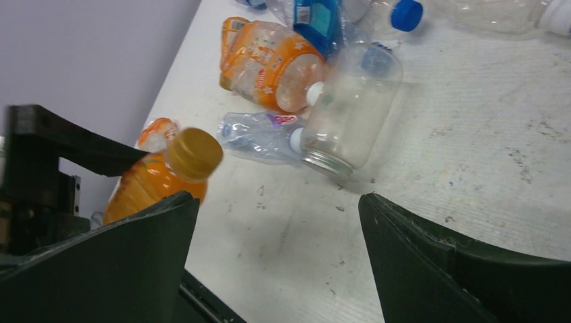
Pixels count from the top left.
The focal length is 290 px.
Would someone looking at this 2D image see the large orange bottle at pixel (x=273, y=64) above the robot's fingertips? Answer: Yes.
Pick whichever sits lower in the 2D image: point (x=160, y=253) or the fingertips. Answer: Point (x=160, y=253).
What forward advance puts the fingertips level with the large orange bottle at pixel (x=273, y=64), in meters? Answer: Approximately 0.233 meters.
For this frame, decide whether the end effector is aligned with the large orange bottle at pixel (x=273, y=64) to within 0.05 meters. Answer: no
